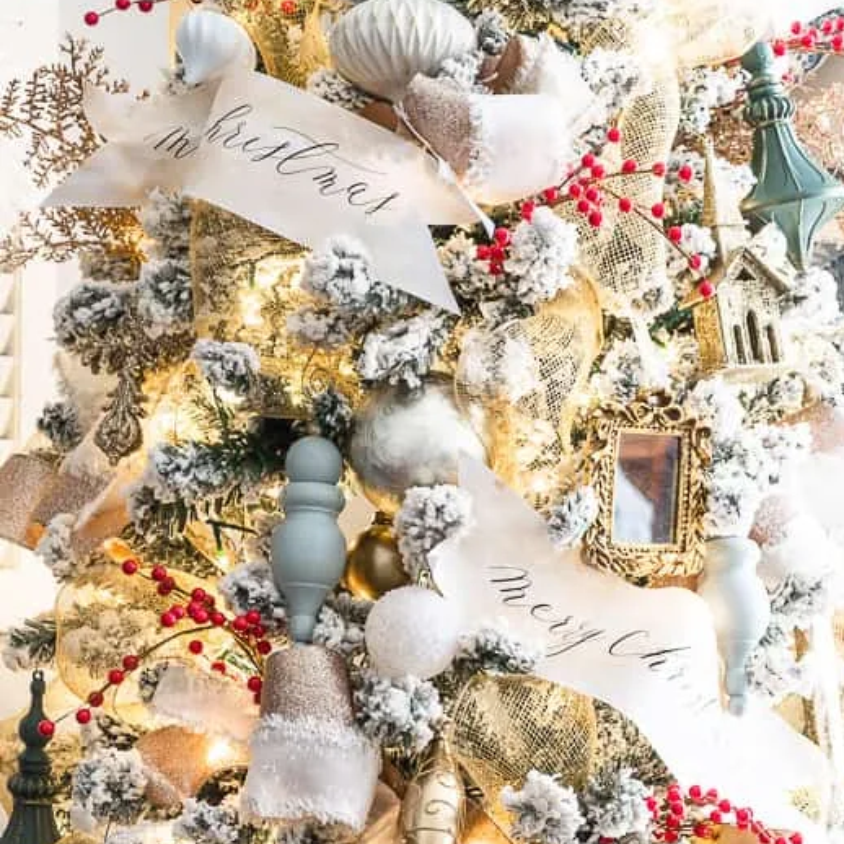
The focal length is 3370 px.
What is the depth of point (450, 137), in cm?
212.4
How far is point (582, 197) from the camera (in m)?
2.162
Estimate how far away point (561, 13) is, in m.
2.176
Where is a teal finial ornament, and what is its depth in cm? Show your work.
Location: (786, 165)
Opposite edges: (753, 46), (807, 263)
Size in the image = sqrt((807 - 753)**2 + (263 - 46)**2) = 224 px
Real size ~ 15.3 cm
Distance = focal length * real size / size in the image = 3370 * 15.3 / 224 = 230.2 cm
